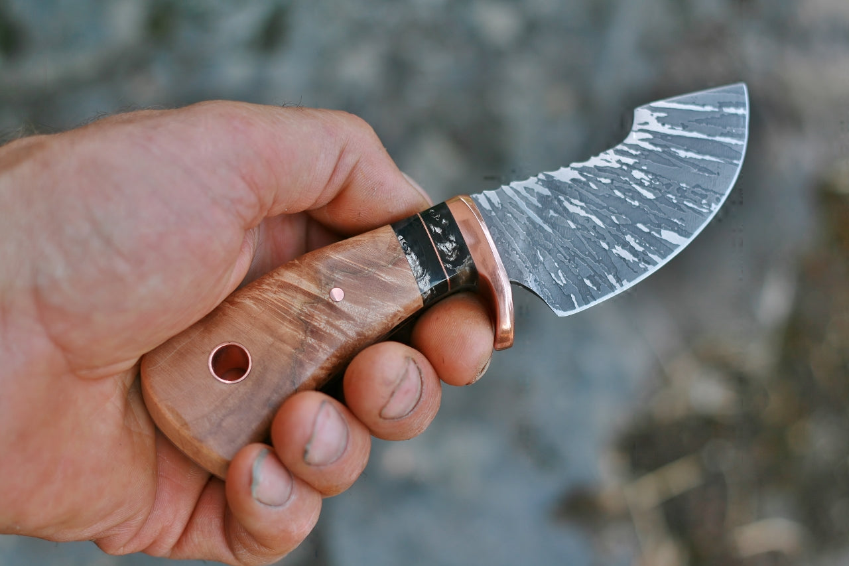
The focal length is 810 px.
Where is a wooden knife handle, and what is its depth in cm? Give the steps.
Position in the image: (299, 330)
Opposite edges: (154, 420), (482, 223)
Span in pixels = √((482 − 154)² + (420 − 223)²) = 383 px
Physical span ≈ 9.1 cm
Distance = focal length × physical span ÷ span in pixels = 810 × 9.1 ÷ 383 = 19.2 cm
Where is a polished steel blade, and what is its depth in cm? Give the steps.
Position in the image: (621, 200)
Opposite edges: (509, 277), (746, 119)
Span in pixels = √((746 − 509)² + (277 − 119)²) = 285 px
Physical span ≈ 7.5 cm
Distance = focal length × physical span ÷ span in pixels = 810 × 7.5 ÷ 285 = 21.3 cm
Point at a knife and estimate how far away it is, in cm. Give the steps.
Position in the image: (446, 257)
Opposite edges: (145, 402), (743, 139)
Span in pixels = √((743 − 145)² + (402 − 139)²) = 653 px
Physical span ≈ 16.2 cm
Distance = focal length × physical span ÷ span in pixels = 810 × 16.2 ÷ 653 = 20.1 cm
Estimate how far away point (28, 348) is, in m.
0.18
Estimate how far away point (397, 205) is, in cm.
22.6
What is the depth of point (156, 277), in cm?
18.0
